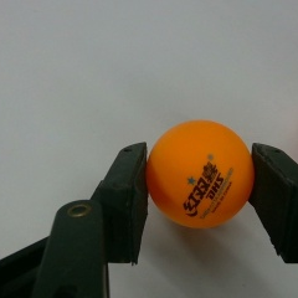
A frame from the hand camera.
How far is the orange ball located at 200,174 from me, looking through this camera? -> About 2.8 inches from the camera.
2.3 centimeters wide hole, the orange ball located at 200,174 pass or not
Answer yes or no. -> no
